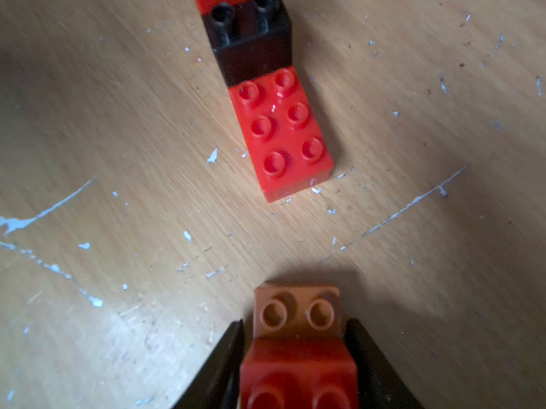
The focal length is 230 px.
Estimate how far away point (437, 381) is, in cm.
9.4
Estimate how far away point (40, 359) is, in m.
0.097
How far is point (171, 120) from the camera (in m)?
0.119
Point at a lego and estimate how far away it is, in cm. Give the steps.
Location: (290, 156)
Edge pixels: (247, 146), (315, 119)
Span in pixels = √((315 − 247)² + (146 − 119)²) = 73 px
Real span ≈ 3.1 cm
Depth = focal length × real span ÷ span in pixels = 230 × 3.1 ÷ 73 = 9.8 cm
